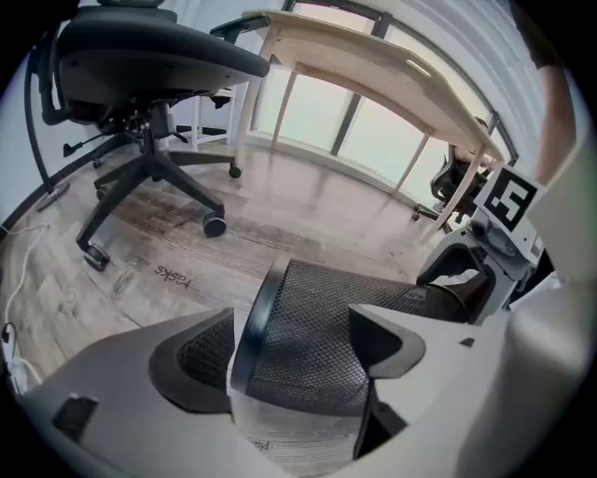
Judging by eye, point (262, 201) is 54.7 centimetres from the camera.
Point (293, 250) lies at roughly 41.4 centimetres from the camera.
As the crow flies, point (202, 278) to point (377, 118) is 184.1 centimetres.
For point (362, 179) versus point (202, 278), closer to the camera is point (202, 278).
The distance from the camera to point (377, 118) is 103.5 centimetres.
Going straight from point (297, 156) to point (293, 250) covers 111.9 centimetres.
